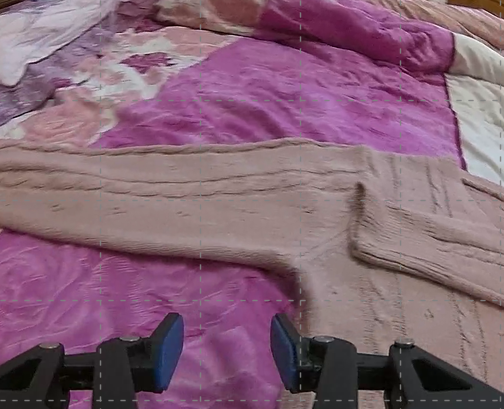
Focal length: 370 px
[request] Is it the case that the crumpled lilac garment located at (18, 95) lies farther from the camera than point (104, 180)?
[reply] yep
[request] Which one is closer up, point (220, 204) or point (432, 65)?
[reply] Point (220, 204), it seems.
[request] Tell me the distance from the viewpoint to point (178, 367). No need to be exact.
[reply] About 0.19 metres.
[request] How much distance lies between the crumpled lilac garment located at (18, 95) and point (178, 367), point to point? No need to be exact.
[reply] I get 0.40 metres.
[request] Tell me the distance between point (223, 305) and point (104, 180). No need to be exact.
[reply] They're about 0.15 metres apart.
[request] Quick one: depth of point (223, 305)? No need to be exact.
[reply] 0.22 metres.
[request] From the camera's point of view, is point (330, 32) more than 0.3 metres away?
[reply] yep
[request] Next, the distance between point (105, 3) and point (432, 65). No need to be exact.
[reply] Straight line: 0.65 metres.
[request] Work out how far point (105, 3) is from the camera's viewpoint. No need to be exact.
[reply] 0.59 metres from the camera.
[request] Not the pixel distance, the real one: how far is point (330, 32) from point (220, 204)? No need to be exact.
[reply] That's roughly 0.50 metres.
